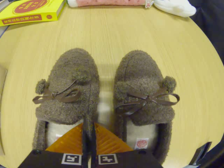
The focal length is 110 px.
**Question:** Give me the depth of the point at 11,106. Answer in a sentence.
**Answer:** By my estimate, the point at 11,106 is 153 mm from the camera.

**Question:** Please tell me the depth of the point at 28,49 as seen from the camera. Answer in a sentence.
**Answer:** By my estimate, the point at 28,49 is 214 mm from the camera.

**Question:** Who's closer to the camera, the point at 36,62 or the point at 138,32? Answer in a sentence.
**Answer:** Measured from the camera, the closer of the point at 36,62 and the point at 138,32 is the point at 36,62.

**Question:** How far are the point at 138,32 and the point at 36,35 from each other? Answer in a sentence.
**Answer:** The direct distance between the point at 138,32 and the point at 36,35 works out to 290 mm.

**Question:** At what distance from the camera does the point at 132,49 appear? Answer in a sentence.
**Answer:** The point at 132,49 lies at roughly 240 mm from the camera.

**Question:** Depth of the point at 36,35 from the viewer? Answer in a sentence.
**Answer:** Seen from the camera, the point at 36,35 lies at a depth of 238 mm.

